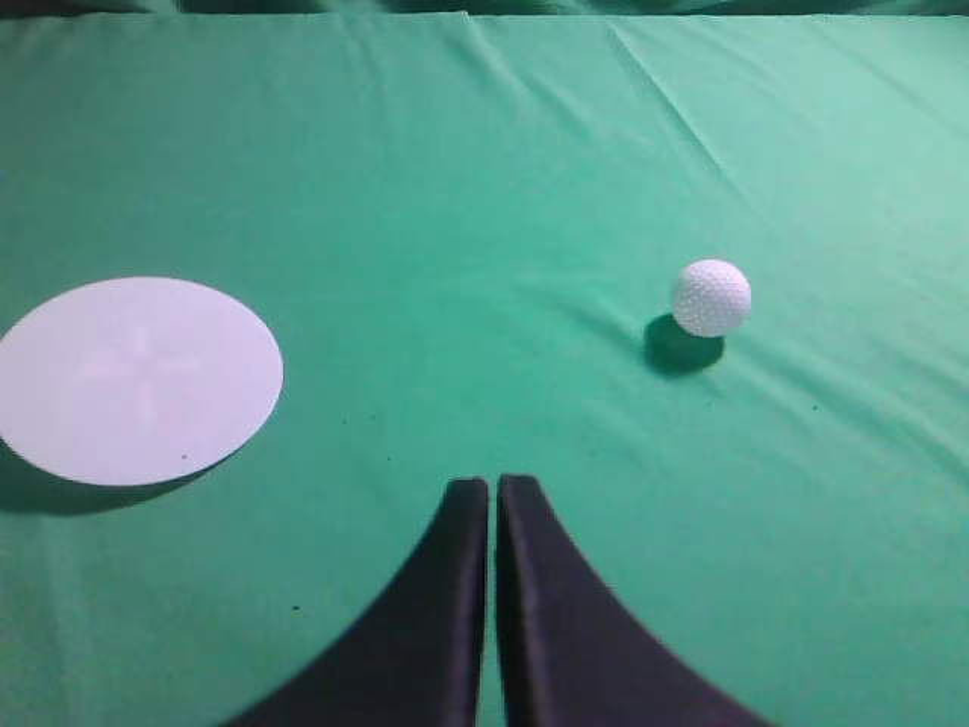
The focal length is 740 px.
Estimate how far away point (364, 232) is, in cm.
43.1
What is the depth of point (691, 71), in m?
0.623
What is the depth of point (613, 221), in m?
0.461
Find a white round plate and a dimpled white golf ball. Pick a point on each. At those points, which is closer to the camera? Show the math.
White round plate: pixel (140, 379), depth ≈ 32.8 cm
Dimpled white golf ball: pixel (712, 294), depth ≈ 36.7 cm
Compare the depths: 32.8 < 36.7
Closer to the camera: white round plate
